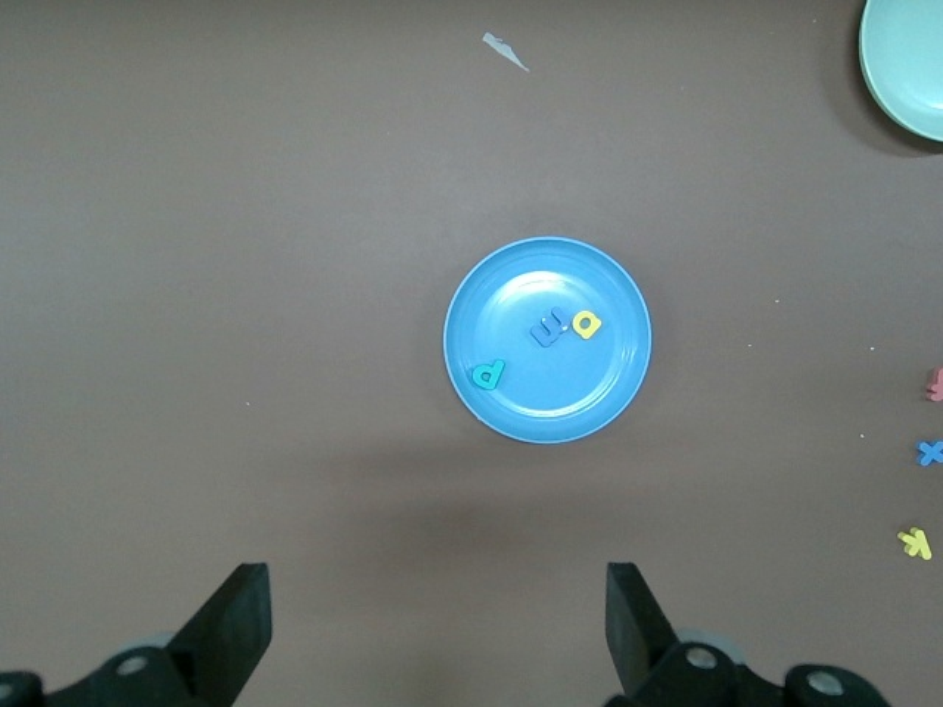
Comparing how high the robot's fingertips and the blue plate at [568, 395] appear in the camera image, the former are lower.
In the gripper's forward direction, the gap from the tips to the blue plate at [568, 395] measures 0.400 metres.
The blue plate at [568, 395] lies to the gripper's right.
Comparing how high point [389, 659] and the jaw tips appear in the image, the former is lower.
